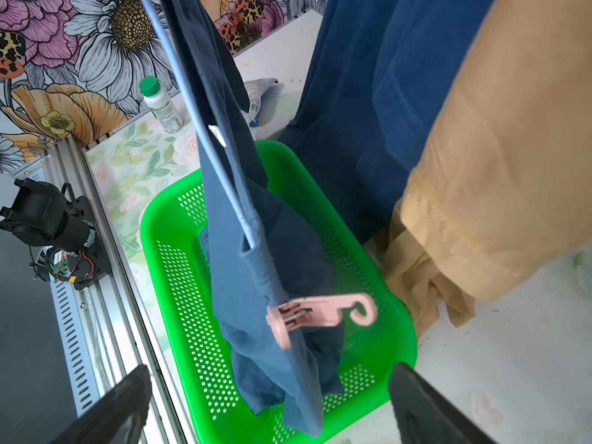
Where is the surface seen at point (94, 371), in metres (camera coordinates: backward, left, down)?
(-0.362, 0.329, 0.227)

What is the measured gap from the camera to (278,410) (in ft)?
0.98

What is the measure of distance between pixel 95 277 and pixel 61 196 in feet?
0.47

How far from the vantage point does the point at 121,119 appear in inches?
24.86

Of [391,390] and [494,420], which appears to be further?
[494,420]

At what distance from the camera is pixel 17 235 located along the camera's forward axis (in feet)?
1.10

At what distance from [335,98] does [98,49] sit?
1.756 ft

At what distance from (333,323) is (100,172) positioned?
0.64 m

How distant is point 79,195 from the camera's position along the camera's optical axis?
1.657ft

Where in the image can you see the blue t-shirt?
(249, 346)

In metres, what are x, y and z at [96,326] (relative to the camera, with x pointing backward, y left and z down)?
(-0.391, 0.347, 0.170)

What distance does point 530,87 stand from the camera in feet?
0.26

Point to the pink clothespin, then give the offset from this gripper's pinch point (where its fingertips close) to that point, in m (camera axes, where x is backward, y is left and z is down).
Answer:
[318,312], offset (-0.039, -0.021, -0.010)

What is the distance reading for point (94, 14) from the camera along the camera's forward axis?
48.1 cm

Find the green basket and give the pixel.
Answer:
(279,153)

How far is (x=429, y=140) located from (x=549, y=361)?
0.41m

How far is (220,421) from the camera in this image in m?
0.27

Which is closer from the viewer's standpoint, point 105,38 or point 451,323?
point 451,323

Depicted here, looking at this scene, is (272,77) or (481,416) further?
(272,77)

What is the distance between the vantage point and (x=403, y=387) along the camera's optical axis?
8.6 centimetres
